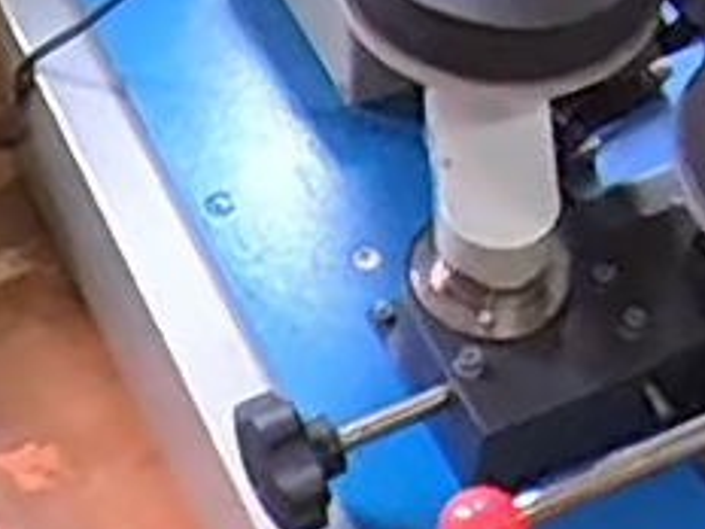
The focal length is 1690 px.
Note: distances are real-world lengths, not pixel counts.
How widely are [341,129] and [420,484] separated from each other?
21.5cm

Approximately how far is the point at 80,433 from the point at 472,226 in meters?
0.42

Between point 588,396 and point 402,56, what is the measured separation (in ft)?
0.55

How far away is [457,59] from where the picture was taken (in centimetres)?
67.8

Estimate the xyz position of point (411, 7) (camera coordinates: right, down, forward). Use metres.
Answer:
(0.024, -0.102, 0.669)

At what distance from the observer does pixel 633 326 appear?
748 mm

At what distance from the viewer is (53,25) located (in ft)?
3.08

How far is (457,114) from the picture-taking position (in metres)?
0.74

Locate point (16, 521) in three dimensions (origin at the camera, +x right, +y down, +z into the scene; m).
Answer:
(-0.201, 0.154, 1.010)

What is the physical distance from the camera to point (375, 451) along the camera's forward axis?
2.562 feet

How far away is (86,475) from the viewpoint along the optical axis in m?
1.02

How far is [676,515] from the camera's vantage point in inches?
30.91

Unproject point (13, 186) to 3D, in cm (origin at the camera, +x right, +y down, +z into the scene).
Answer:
(-23.2, -5.3, 115.1)

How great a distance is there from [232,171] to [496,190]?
24.2 centimetres

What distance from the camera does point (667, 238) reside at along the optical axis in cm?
80.8

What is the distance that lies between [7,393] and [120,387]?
7.5 centimetres

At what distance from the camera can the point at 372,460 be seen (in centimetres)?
78.2

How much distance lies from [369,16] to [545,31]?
2.86 inches
